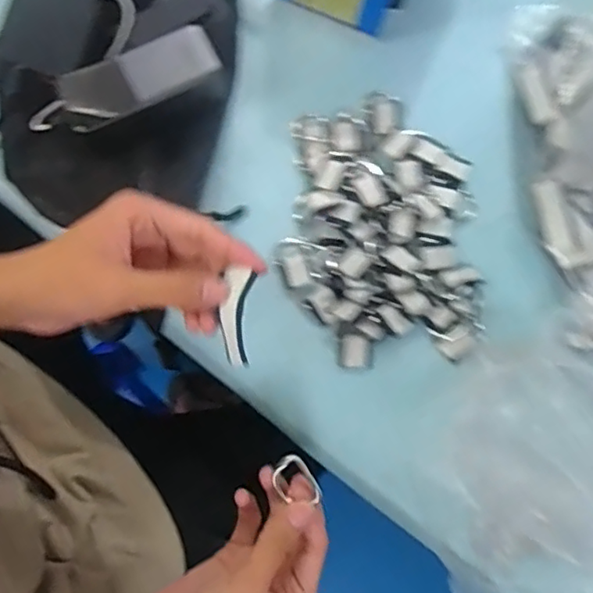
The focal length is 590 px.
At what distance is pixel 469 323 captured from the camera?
1.657 feet

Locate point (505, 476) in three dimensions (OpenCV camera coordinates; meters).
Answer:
(0.138, 0.120, 0.399)

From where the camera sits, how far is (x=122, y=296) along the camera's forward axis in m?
0.339

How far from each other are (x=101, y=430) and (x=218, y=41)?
0.382 metres

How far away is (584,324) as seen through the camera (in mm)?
505

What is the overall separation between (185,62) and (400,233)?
0.741ft

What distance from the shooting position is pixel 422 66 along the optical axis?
57.0 centimetres

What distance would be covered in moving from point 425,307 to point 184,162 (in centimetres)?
24.1

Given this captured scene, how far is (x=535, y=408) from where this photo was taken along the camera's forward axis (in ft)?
1.365

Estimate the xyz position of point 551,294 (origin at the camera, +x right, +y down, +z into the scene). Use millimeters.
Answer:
(216, -1, 515)

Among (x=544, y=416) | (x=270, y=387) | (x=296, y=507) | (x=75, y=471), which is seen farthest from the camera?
(x=75, y=471)

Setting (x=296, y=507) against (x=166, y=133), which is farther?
(x=166, y=133)

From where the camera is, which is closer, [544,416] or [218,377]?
[544,416]

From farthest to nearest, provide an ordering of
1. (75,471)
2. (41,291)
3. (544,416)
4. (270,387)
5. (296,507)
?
1. (75,471)
2. (270,387)
3. (544,416)
4. (296,507)
5. (41,291)

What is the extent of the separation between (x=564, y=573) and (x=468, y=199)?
1.004 feet

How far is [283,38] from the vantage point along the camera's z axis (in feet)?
1.858

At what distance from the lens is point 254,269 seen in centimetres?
35.6

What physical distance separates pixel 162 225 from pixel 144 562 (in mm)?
346

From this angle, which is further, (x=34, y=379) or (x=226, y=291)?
(x=34, y=379)

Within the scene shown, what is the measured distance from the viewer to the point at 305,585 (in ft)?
1.232

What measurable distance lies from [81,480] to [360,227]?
13.62 inches

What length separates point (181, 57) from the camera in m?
0.483

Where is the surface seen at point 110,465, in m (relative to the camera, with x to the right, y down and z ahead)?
(-0.180, 0.164, 0.563)
